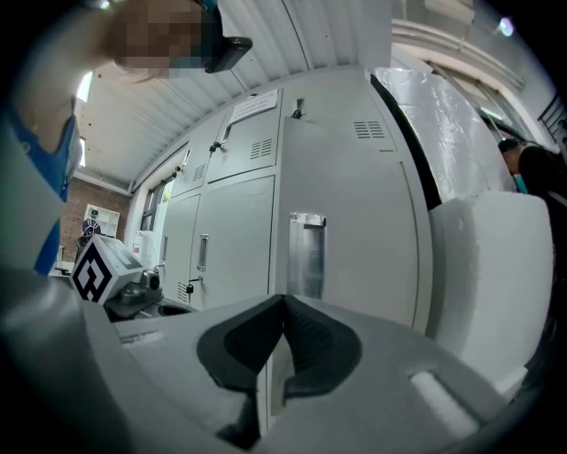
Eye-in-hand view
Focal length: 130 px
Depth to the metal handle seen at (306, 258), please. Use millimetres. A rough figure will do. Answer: About 131 mm.
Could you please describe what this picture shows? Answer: A wide-angle view past a gripper with dark jaws shows a bank of pale grey metal cabinets in a room with a ridged white ceiling, with a person partly visible at the upper left and another at the right edge.
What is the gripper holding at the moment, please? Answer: Nothing that can be seen.
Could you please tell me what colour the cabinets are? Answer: The cabinets are pale grey.
